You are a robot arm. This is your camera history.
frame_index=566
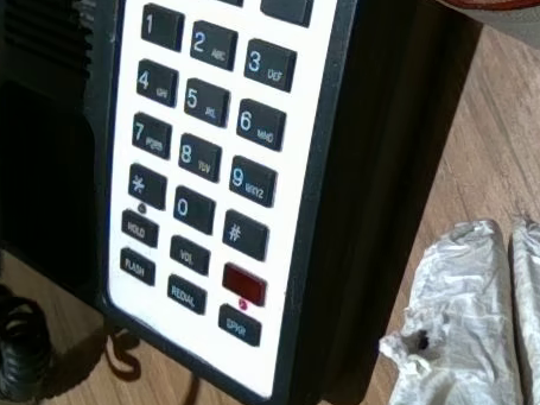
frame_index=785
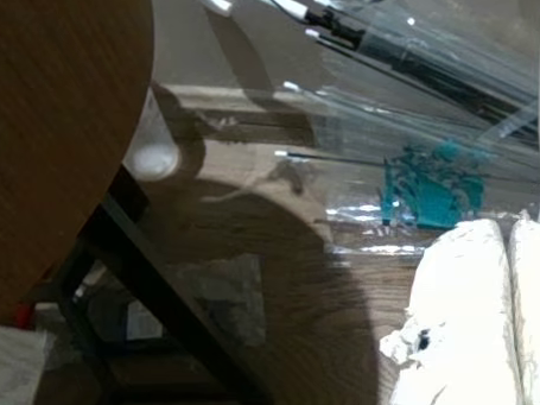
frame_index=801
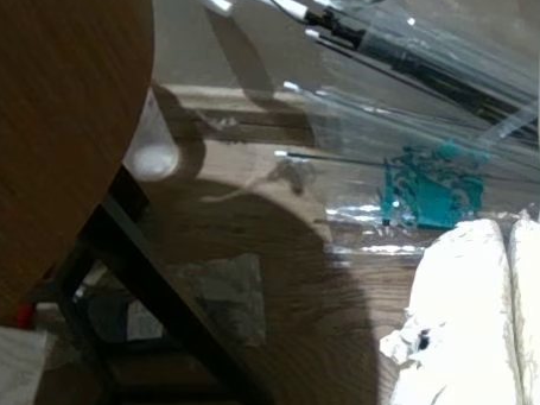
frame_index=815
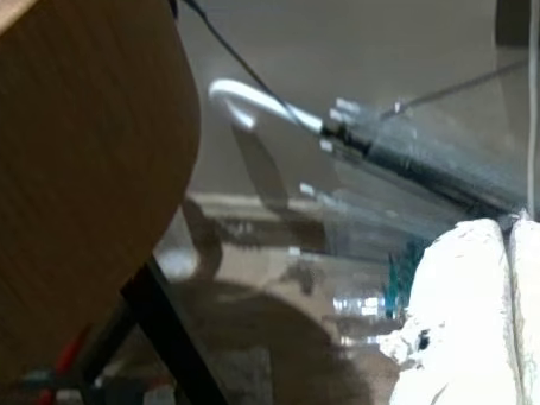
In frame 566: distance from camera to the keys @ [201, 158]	21.9 centimeters
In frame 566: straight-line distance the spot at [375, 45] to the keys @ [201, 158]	6.0 centimeters
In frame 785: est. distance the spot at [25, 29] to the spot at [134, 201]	60.8 centimeters
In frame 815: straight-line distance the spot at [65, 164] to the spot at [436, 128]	49.5 centimeters
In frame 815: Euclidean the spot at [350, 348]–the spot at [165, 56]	52.0 centimeters
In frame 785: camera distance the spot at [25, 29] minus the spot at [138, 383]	-48.7 centimeters
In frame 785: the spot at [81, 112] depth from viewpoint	35.4 centimeters
